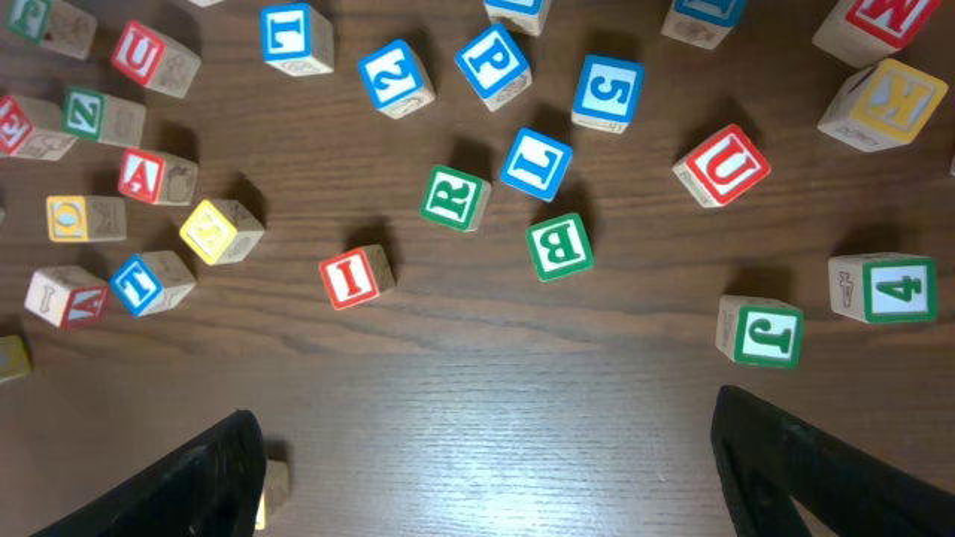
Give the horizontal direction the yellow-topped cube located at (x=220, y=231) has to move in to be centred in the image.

right

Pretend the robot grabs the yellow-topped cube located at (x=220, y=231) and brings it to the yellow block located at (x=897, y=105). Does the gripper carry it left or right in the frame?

right

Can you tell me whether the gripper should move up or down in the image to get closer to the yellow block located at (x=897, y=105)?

up

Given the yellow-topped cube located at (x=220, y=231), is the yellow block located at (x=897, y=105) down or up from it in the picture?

up

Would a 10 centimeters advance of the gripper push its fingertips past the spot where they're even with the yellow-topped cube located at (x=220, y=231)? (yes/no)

no

